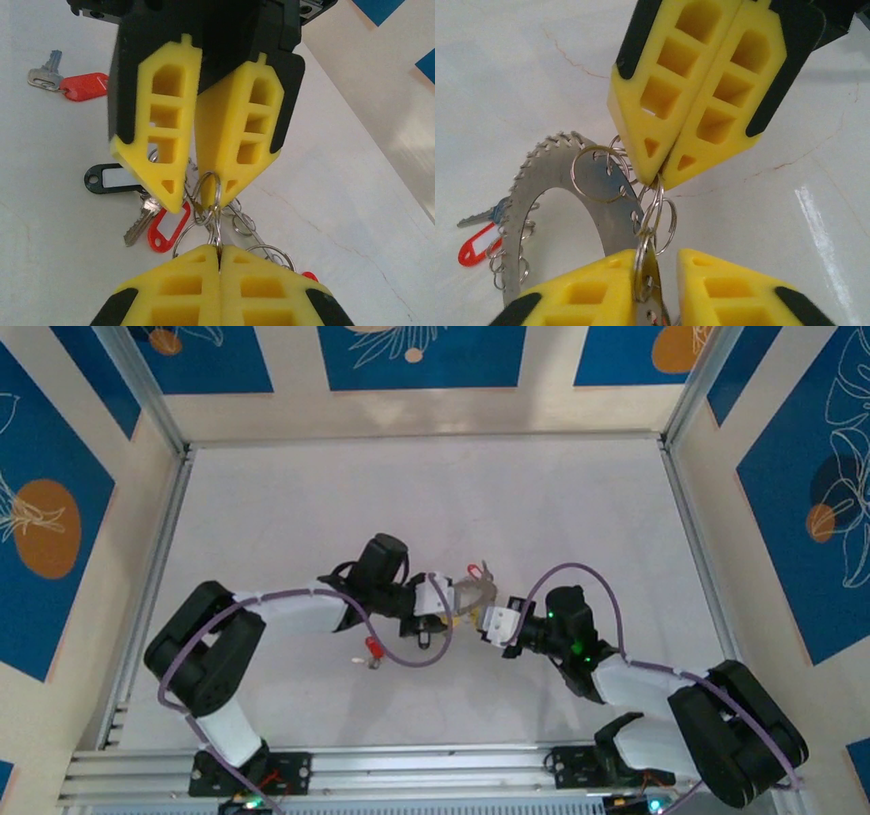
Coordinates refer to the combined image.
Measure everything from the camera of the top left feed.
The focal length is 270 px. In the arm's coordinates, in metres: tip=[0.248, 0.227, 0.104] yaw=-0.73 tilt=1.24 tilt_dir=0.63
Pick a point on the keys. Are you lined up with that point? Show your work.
Keys: pixel (44, 75)
Spot straight below the gripper: (137, 308)
Gap right in the picture: about -0.110 m
Gap up in the picture: about 0.155 m
Picture right, in the arm's axes = (cos(yaw), sin(yaw)) = (cos(-0.73), sin(-0.73)) = (0.745, -0.667)
Picture up, in the arm's axes = (-sin(yaw), cos(yaw)) = (0.667, 0.745)
Move = gap right * picture right + gap up * picture up = -0.110 * (0.745, -0.667) + 0.155 * (0.667, 0.745) = (0.021, 0.189) m
Target = tip + move = (0.248, 0.227) + (0.021, 0.189) = (0.269, 0.416) m
Distance to move = sqrt(0.021^2 + 0.189^2) = 0.190 m
Lined up (within 0.02 m)? 0.190 >= 0.02, so no
